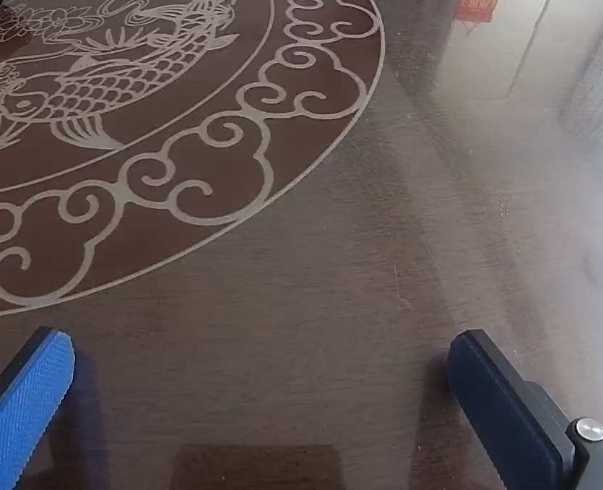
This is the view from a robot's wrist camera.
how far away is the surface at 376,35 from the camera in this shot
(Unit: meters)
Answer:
0.195 m
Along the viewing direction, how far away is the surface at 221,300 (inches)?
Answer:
4.8 in
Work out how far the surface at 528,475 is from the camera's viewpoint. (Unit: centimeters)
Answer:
7.0 cm
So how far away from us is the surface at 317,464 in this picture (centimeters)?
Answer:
10.2 cm
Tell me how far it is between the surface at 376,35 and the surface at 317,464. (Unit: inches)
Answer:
7.2 in
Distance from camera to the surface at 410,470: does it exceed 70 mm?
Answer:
yes
